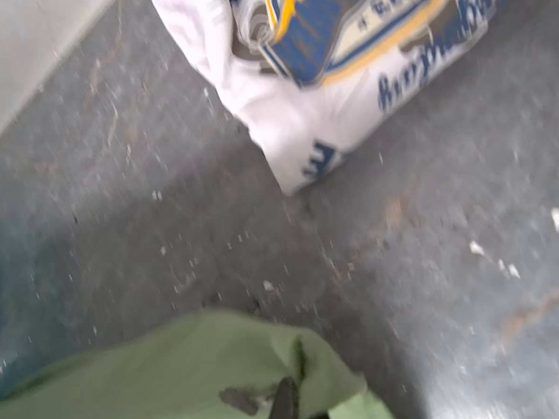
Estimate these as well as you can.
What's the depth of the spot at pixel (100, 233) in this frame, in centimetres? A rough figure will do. 37 centimetres
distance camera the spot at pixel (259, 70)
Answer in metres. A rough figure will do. 0.25 metres
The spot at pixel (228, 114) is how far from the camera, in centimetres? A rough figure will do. 29 centimetres
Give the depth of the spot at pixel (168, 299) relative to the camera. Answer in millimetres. 323 millimetres
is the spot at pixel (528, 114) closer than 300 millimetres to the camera yes
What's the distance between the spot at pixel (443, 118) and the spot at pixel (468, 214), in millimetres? 63 millimetres
